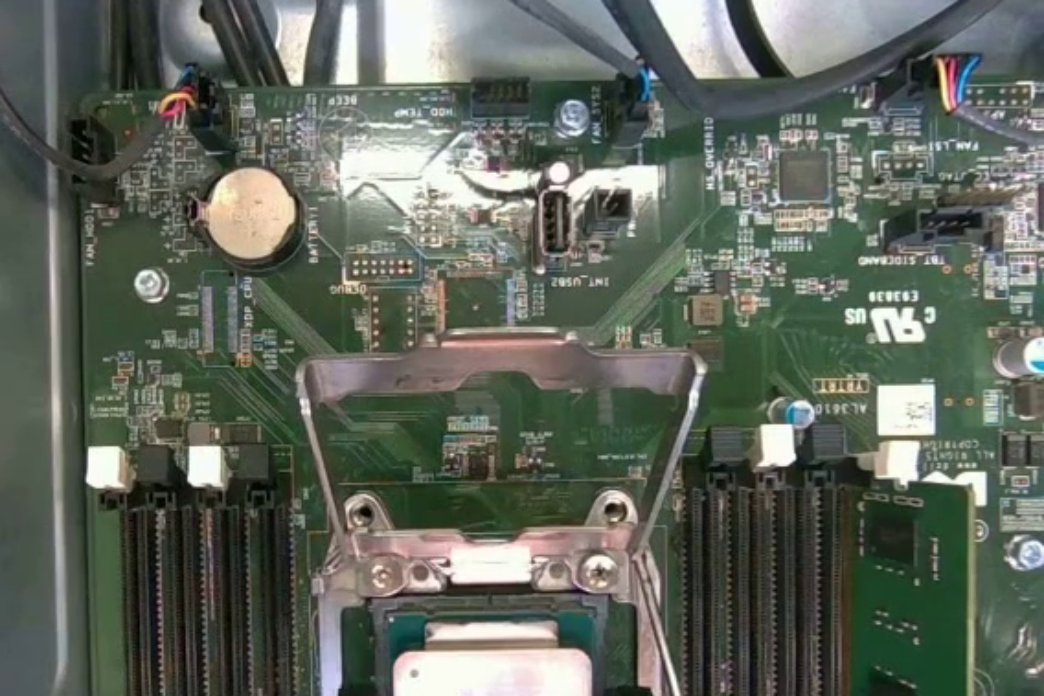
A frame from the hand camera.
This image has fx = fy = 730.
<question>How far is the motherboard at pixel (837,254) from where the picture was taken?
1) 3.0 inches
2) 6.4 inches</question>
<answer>2)</answer>
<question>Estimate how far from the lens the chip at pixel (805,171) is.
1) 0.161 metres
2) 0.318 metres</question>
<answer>1)</answer>
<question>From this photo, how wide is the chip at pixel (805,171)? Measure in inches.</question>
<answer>0.4 inches</answer>
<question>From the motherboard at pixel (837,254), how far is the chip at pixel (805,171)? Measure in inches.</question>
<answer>0.8 inches</answer>
